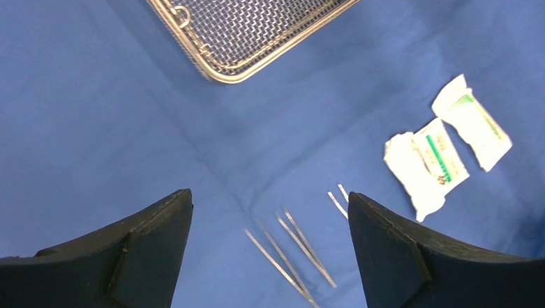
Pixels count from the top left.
Seen from the camera, the point at x=209, y=266 lies at a depth of 32.3 cm.
Relative to the camera, the point at x=471, y=126 sits at a depth of 38.8 cm.
The depth of the point at x=254, y=13 is 32.4 cm.
Of the two, the point at x=321, y=35 and the point at x=88, y=111, the one nearest the camera is the point at x=88, y=111.
